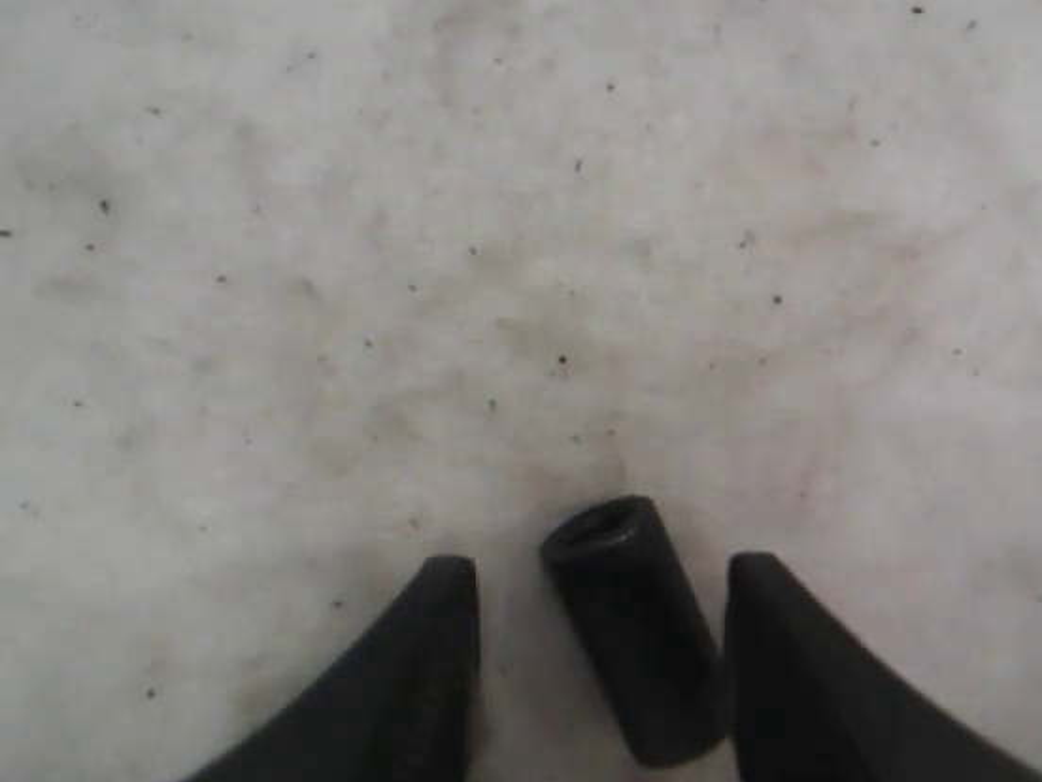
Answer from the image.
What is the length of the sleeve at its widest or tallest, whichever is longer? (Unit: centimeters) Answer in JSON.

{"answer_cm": 4}

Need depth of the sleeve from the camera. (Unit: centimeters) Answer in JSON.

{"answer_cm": 13}

